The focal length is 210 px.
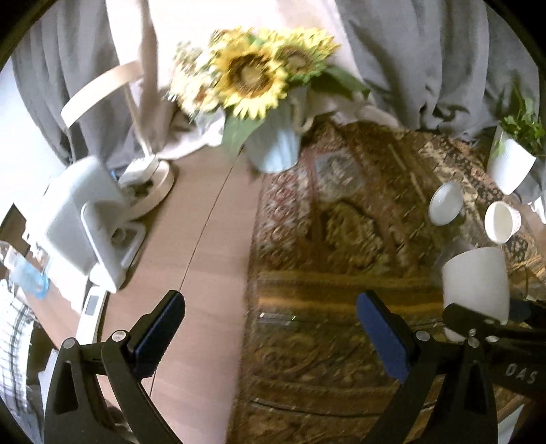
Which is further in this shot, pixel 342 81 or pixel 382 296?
pixel 342 81

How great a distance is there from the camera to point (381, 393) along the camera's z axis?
14.8 cm

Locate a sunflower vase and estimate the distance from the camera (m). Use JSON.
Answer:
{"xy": [273, 147], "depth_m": 0.339}

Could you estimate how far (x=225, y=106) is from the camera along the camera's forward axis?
21.5cm

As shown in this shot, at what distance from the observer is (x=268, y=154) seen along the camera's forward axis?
355 millimetres

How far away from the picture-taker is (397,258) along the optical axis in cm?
24.3

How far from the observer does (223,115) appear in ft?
1.611

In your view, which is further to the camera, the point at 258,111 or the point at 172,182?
the point at 172,182

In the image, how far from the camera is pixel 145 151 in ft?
1.460

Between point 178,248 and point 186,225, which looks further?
point 186,225

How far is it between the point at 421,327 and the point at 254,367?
0.199 meters

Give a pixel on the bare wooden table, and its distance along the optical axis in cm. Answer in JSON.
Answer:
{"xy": [204, 239], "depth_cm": 31.4}

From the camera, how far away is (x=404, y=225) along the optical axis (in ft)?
0.893

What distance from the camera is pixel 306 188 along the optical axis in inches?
13.73

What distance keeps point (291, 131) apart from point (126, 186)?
1.187 ft

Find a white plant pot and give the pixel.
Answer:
[510, 164]

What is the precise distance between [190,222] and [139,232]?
108 millimetres

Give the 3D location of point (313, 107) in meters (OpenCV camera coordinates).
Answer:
(0.094, -0.274, 0.396)

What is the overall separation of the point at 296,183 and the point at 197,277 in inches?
8.86

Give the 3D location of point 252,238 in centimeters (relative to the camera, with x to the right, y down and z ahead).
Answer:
(-2.6, 0.9, 30.1)
